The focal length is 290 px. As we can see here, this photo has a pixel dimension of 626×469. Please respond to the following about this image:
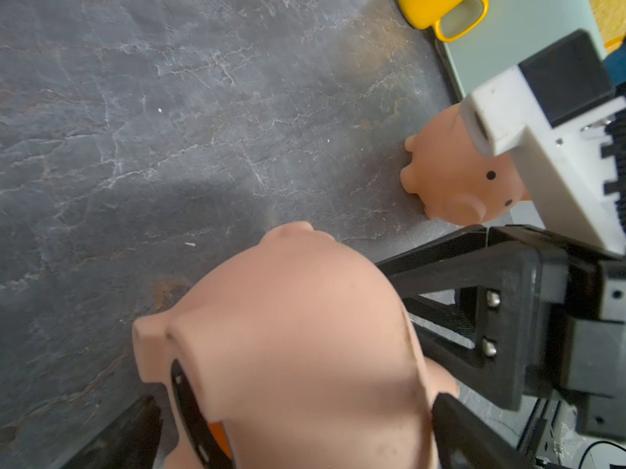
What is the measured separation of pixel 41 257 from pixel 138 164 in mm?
57

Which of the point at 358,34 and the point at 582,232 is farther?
the point at 358,34

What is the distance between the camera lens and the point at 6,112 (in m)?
0.11

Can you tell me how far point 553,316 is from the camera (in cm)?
12.5

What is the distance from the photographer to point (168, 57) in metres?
0.17

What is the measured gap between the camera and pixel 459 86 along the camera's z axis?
1.523 ft

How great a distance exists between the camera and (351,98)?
11.49 inches

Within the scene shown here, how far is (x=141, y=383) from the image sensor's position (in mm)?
126

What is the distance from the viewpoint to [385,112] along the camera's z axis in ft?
1.09

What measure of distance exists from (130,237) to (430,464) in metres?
0.14

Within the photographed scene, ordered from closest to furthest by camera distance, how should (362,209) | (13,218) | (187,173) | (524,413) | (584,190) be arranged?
1. (13,218)
2. (584,190)
3. (187,173)
4. (362,209)
5. (524,413)

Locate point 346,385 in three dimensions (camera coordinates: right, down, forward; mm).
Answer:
(9, 41, 85)

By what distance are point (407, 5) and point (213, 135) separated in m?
0.39

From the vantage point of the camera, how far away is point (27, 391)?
101mm

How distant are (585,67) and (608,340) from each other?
100 millimetres

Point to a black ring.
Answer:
(195, 422)

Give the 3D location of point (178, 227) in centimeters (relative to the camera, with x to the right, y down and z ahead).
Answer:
(-7.2, -0.3, 15.2)

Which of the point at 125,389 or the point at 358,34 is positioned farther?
the point at 358,34
